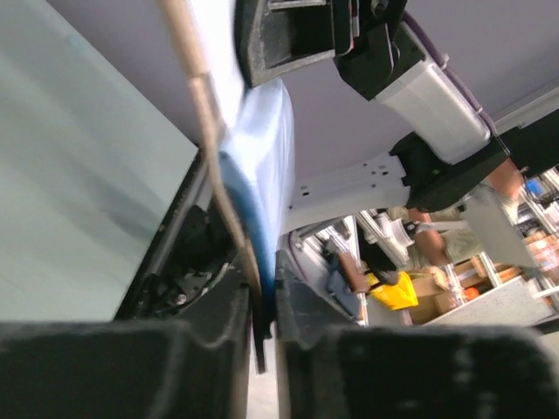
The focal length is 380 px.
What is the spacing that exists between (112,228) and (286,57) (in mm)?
402

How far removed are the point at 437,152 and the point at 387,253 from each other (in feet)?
3.65

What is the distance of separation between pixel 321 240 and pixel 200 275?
505 millimetres

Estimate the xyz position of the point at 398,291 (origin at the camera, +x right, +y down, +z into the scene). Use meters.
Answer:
(1.084, 0.745, 3.455)

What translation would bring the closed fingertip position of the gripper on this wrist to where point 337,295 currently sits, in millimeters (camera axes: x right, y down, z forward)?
(137, 177, 711)

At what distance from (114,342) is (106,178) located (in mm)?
537

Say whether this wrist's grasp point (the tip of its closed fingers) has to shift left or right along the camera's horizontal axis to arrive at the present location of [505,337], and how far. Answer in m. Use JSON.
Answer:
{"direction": "right", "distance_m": 0.027}

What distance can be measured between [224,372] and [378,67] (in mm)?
286

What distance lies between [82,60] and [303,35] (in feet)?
1.82

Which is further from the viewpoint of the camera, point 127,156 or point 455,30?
point 455,30

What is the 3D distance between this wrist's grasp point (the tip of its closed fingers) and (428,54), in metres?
0.27

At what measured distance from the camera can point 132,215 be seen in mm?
523

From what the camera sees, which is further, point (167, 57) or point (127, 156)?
point (167, 57)

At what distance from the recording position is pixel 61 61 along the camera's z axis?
0.56 meters

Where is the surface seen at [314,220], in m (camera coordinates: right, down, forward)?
(0.043, 0.014, 0.481)

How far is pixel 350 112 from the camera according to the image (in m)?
0.74

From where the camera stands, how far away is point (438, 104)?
1.168 ft

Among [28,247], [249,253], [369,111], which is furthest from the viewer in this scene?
[369,111]

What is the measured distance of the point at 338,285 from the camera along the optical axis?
34.93 inches

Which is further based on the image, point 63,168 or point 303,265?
point 303,265

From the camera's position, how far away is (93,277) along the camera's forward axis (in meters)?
0.43

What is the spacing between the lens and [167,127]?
694 mm

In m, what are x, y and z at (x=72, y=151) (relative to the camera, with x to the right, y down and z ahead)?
(-0.277, -0.078, 0.493)

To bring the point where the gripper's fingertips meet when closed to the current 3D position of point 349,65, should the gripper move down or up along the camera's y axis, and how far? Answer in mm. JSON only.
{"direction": "up", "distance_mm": 131}

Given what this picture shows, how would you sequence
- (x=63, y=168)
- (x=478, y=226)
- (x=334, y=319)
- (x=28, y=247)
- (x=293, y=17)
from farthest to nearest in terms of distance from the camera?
1. (x=478, y=226)
2. (x=63, y=168)
3. (x=28, y=247)
4. (x=293, y=17)
5. (x=334, y=319)

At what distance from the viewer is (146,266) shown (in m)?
0.50

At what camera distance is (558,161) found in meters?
0.85
